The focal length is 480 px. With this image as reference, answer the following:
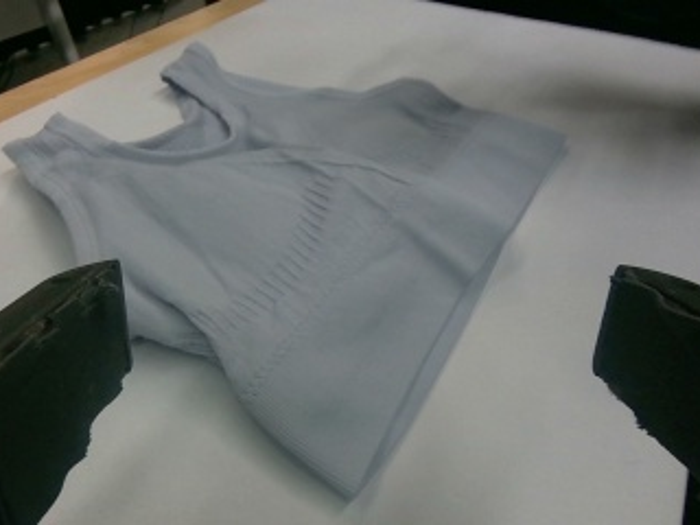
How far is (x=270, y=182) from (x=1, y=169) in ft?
0.732

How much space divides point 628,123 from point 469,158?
0.538ft

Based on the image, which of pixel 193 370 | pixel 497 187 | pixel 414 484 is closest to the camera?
pixel 414 484

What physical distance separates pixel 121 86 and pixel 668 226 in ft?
1.465

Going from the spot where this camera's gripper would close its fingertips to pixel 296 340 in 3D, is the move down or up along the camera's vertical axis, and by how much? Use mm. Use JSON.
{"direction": "down", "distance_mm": 27}

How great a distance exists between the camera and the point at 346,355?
21.2 cm

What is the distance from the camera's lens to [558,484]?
0.621 ft

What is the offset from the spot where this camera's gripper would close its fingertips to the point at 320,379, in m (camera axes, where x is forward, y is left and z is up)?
(0.088, 0.015, -0.043)

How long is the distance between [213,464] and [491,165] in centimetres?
25.0

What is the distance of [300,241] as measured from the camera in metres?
0.236

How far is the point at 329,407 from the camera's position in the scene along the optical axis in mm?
197

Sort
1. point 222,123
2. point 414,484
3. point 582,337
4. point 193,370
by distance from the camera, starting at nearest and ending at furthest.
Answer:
1. point 414,484
2. point 193,370
3. point 582,337
4. point 222,123

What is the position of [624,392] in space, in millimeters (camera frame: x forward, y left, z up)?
(87, -48, -23)

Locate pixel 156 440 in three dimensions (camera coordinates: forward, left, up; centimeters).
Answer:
(19.3, 8.2, -7.5)

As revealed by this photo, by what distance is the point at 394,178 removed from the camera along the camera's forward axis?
0.855 feet

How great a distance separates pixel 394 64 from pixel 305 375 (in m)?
0.370

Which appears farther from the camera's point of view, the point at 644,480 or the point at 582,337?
the point at 582,337

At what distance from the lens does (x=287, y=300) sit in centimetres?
21.6

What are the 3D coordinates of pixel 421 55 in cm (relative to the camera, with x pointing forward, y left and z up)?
(48.7, -7.2, 21.1)

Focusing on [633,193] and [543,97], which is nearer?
[633,193]

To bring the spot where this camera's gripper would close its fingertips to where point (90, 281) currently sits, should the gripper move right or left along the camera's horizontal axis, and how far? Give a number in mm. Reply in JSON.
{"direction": "left", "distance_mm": 46}

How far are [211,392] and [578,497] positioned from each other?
0.155m

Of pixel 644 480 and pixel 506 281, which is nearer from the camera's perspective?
pixel 644 480

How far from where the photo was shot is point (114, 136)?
361mm

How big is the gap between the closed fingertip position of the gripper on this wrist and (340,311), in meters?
0.109

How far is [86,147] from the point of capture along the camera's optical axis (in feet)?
0.941

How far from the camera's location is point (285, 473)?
187mm
